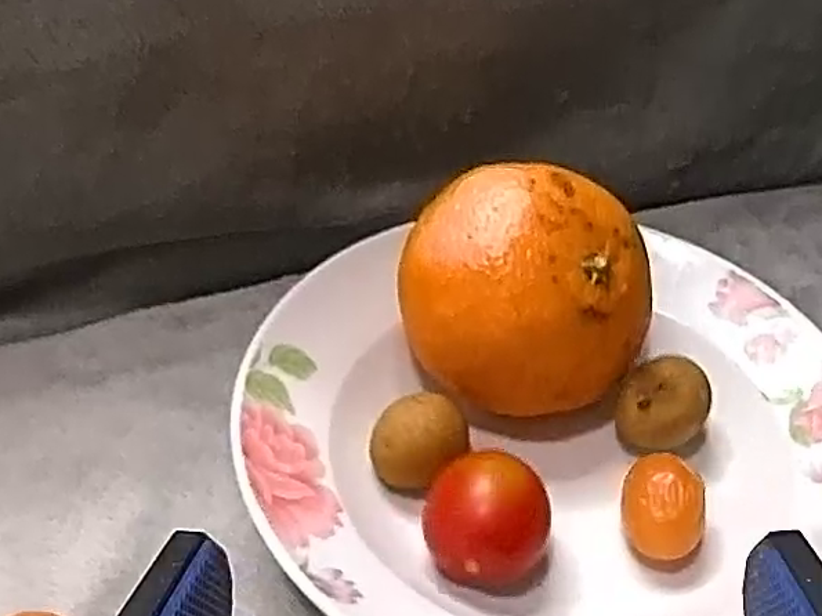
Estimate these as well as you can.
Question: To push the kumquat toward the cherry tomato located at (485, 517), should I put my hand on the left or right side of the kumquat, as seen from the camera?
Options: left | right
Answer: right

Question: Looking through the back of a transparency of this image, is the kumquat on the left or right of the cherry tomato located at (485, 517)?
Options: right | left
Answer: left

